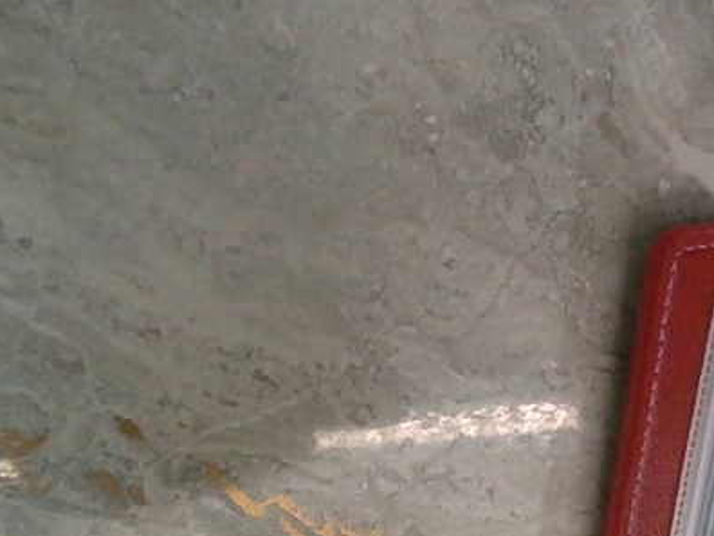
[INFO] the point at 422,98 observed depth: 0.098 meters
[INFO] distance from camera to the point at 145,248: 0.095 meters
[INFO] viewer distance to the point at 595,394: 0.119 meters
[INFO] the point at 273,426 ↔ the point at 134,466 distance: 0.020 meters
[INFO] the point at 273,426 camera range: 0.106 meters
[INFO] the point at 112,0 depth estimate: 0.087 meters
